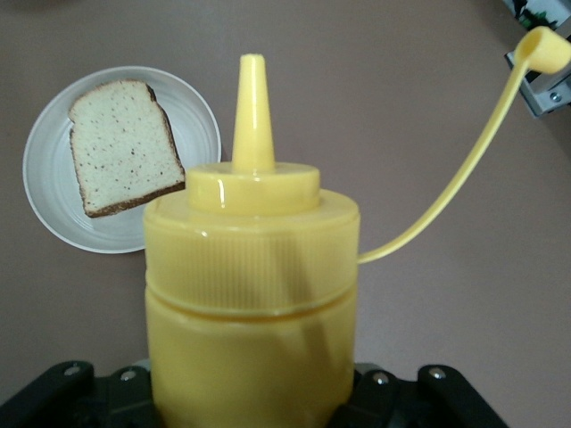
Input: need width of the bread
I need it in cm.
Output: 10.4cm
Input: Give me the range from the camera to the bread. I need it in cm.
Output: 35.1cm
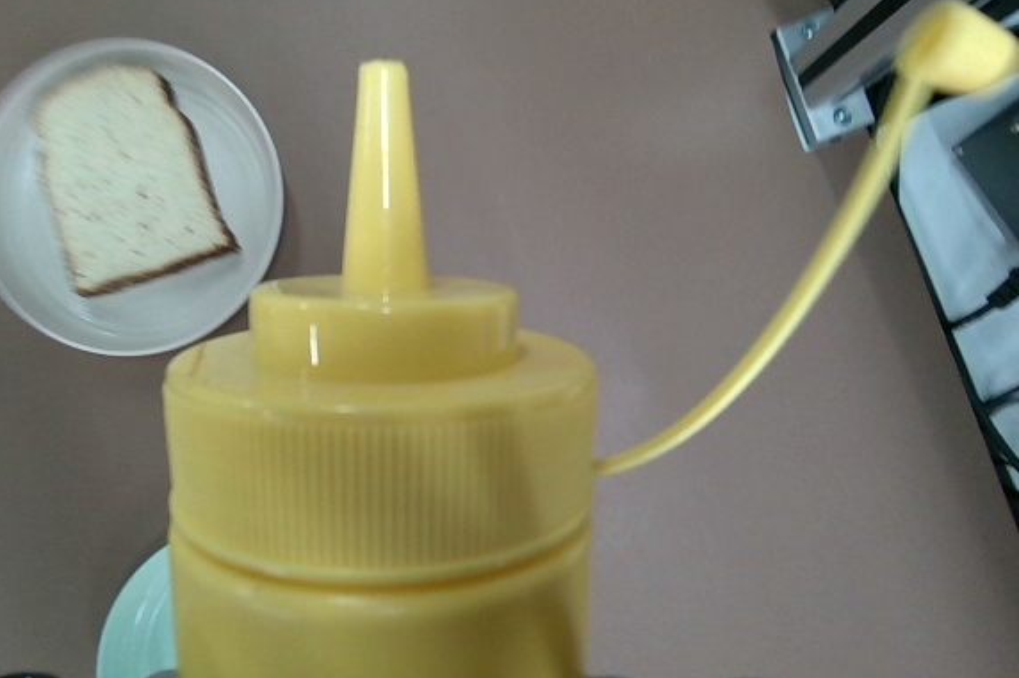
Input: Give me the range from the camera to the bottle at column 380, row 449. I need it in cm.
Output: 7.1cm
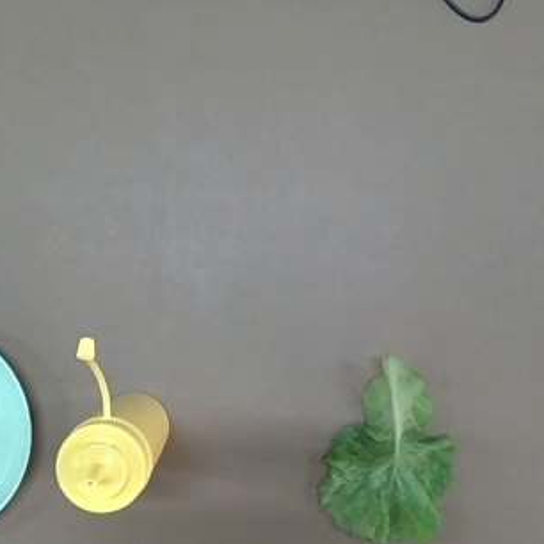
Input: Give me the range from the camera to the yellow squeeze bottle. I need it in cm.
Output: 45.2cm
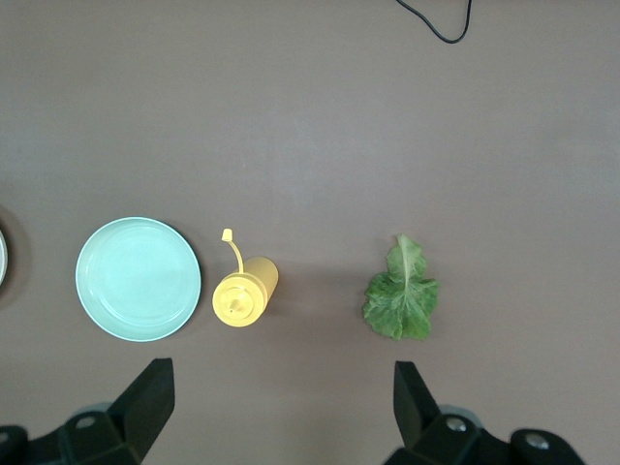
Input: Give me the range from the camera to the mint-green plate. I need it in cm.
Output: 60.0cm
